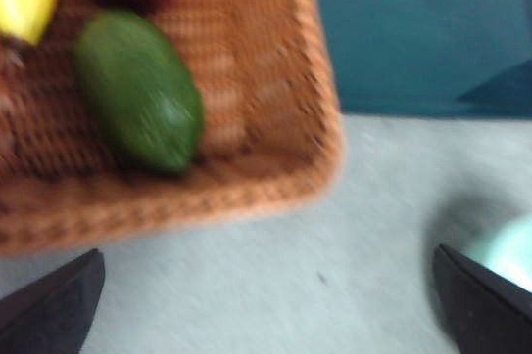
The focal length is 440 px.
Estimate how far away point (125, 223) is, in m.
0.20
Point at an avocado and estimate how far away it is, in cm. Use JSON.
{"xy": [136, 83], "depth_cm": 21.3}
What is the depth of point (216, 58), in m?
0.28
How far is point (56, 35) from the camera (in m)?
0.25
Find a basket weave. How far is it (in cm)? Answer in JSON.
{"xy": [38, 181], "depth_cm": 23.2}
